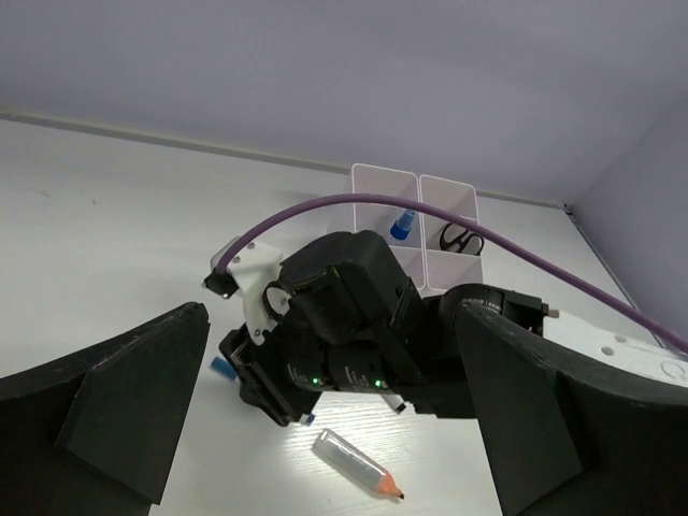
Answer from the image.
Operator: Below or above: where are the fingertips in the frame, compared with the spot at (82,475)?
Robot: Above.
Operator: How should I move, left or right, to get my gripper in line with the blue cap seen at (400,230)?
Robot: Right.
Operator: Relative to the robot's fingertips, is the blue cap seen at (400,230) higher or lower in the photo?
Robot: Higher.
